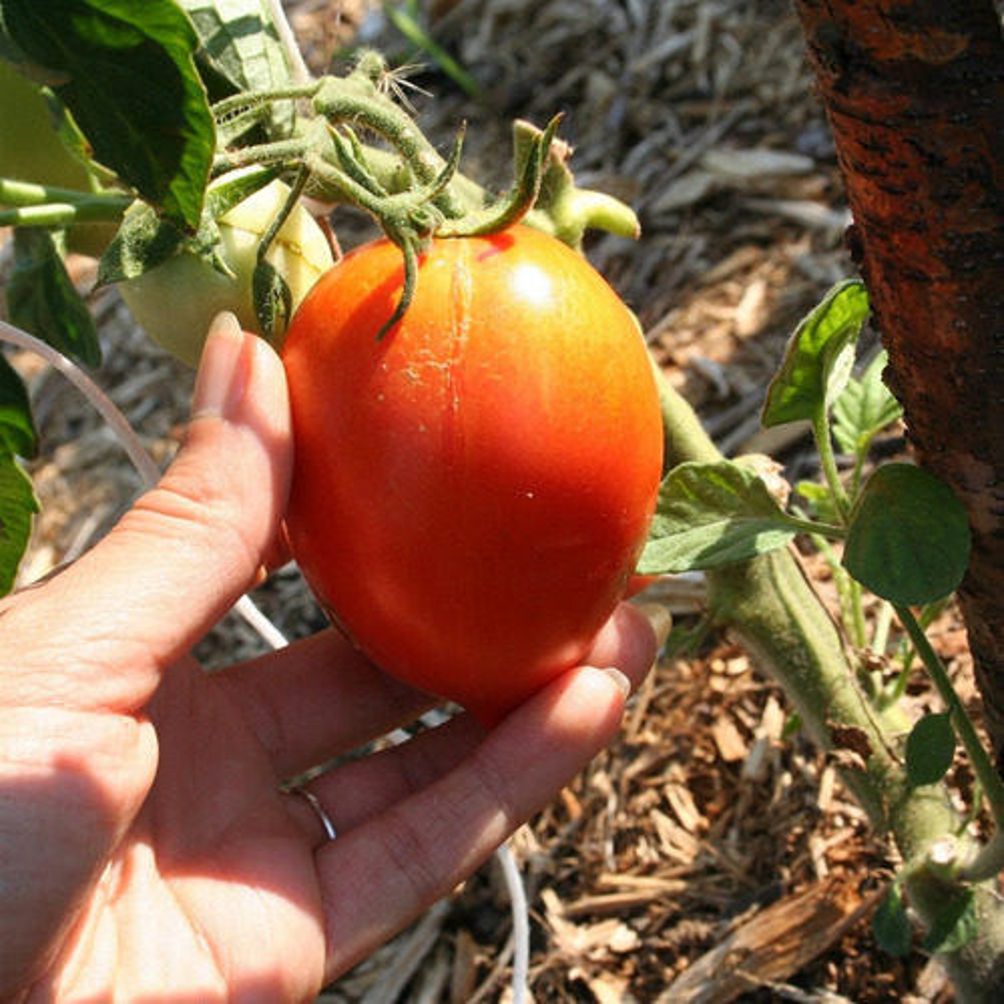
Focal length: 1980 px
Tell me if the red tomato at [472, 460] is wider than 30 mm.
(a) Yes (b) No
(a)
What is the distance between the camera and the unripe green tomato at [213, 292]?
(a) 186 mm (b) 270 mm (c) 390 mm
(c)
